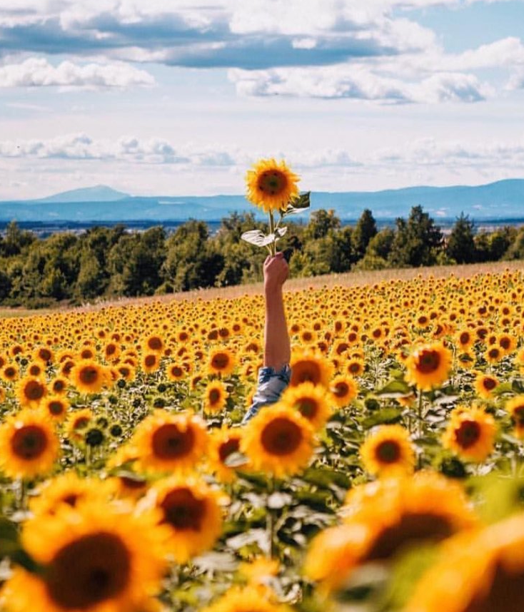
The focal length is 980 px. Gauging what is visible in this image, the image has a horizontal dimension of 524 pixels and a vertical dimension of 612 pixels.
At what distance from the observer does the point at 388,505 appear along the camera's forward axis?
2.03 m

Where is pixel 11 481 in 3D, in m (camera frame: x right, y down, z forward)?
(-1.22, 0.85, 4.78)

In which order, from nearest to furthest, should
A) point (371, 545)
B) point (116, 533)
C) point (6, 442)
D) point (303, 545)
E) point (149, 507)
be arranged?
point (371, 545)
point (116, 533)
point (149, 507)
point (303, 545)
point (6, 442)

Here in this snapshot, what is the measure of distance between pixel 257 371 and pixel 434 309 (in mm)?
6233

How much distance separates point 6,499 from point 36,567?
174 cm

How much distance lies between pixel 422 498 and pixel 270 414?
64.7 inches

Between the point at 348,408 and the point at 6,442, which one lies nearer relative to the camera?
the point at 6,442

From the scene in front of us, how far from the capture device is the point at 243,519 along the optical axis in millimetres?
3851

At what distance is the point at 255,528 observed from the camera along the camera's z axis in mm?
3664

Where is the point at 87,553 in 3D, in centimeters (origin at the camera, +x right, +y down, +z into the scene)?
(-41, 58, 231)

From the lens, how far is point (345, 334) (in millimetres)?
11990

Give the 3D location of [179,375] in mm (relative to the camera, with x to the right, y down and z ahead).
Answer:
(-862, 728, 10247)

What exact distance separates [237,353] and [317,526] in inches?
297

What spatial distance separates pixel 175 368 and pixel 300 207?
14.7 feet

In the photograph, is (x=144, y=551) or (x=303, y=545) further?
(x=303, y=545)

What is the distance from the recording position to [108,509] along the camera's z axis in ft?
7.92

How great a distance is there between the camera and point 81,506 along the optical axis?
7.89 feet

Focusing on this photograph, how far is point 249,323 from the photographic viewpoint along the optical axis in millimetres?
15367

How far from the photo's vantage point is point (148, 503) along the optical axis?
2.91m

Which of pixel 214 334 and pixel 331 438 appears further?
pixel 214 334

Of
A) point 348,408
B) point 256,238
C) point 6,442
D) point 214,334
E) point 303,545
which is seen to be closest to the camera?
point 303,545

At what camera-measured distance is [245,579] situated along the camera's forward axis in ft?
10.4

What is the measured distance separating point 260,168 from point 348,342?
13.1 ft
